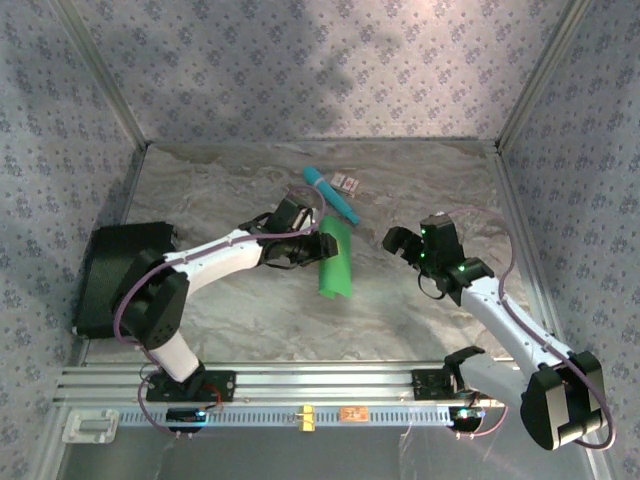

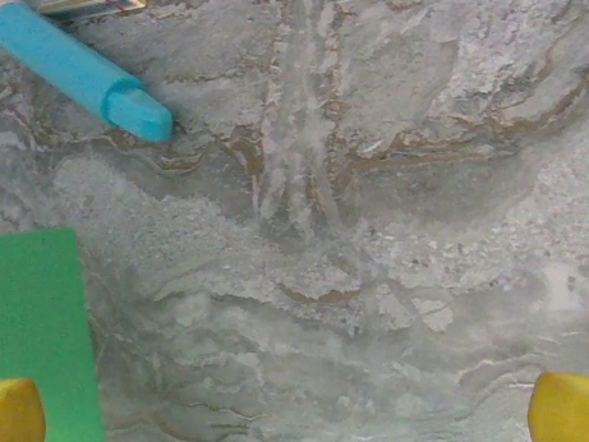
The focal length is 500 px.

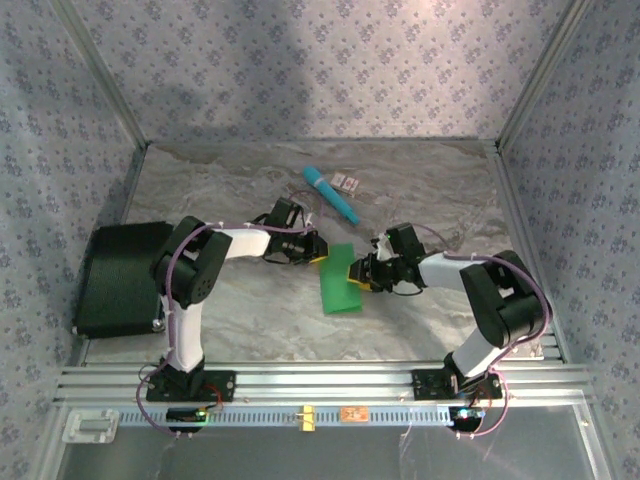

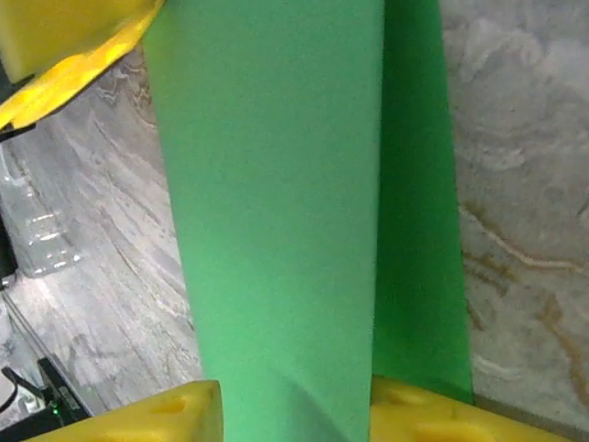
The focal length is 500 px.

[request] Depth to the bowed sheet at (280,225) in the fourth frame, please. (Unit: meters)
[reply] About 0.115 m
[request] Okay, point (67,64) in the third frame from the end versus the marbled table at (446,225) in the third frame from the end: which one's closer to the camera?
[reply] The marbled table at (446,225) in the third frame from the end
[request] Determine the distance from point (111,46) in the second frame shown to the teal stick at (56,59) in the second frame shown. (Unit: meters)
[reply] About 0.039 m
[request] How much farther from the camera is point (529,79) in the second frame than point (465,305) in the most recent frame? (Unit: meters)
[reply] 0.110 m
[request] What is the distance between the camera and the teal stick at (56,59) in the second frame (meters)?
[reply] About 0.293 m
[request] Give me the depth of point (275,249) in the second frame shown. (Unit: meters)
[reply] About 0.242 m
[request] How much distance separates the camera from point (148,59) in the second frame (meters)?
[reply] About 0.301 m
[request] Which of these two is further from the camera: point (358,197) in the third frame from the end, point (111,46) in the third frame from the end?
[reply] Point (111,46) in the third frame from the end
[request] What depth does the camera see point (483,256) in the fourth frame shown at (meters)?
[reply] About 0.080 m
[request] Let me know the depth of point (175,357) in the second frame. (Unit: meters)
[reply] About 0.263 m
